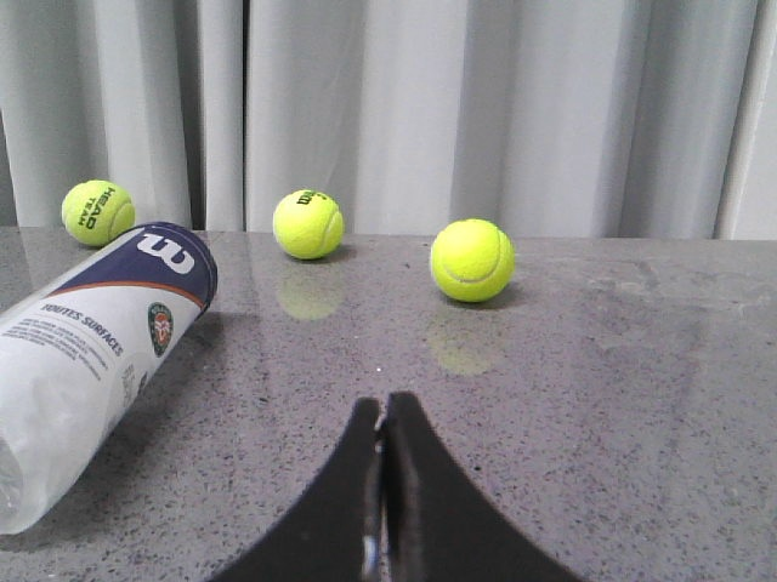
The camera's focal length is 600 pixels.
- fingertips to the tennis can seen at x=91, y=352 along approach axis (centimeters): 13.6
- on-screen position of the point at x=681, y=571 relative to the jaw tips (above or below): below
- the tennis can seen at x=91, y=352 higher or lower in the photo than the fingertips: higher
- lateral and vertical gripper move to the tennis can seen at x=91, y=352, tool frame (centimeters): 13.2 left and 5.2 down
